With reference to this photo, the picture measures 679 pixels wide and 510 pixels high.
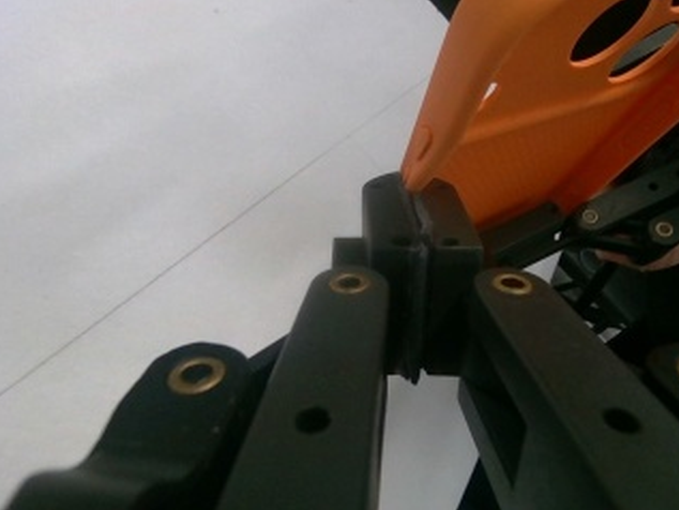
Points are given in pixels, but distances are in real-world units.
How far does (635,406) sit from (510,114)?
0.260 ft

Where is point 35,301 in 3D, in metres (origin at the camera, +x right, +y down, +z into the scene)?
(-0.127, 0.019, 0.203)

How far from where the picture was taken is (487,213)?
0.528ft

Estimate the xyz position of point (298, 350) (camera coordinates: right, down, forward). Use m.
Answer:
(-0.005, 0.013, 0.065)

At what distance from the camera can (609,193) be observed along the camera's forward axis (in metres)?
0.155

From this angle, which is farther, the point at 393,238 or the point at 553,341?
the point at 393,238

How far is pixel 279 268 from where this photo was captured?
0.265 meters

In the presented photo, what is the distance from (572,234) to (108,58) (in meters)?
0.261

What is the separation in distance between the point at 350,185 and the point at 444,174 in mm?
199

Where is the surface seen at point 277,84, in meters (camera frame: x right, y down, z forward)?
(-0.042, -0.118, 0.326)

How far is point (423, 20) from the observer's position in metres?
0.462

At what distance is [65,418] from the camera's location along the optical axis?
190 mm

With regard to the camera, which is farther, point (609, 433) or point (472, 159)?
point (472, 159)

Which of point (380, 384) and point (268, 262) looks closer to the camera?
point (380, 384)

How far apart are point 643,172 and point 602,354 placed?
142 millimetres

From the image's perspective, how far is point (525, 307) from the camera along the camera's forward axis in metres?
0.071

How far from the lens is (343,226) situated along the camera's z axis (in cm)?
30.2

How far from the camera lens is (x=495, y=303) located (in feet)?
0.236

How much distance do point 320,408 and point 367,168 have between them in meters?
0.291

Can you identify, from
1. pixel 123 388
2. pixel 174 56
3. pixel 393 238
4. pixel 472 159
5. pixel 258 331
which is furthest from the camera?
pixel 174 56

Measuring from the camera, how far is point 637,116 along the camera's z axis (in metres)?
0.132

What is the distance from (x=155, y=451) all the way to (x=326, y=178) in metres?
0.268

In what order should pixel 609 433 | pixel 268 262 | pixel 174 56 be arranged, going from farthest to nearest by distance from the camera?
pixel 174 56
pixel 268 262
pixel 609 433
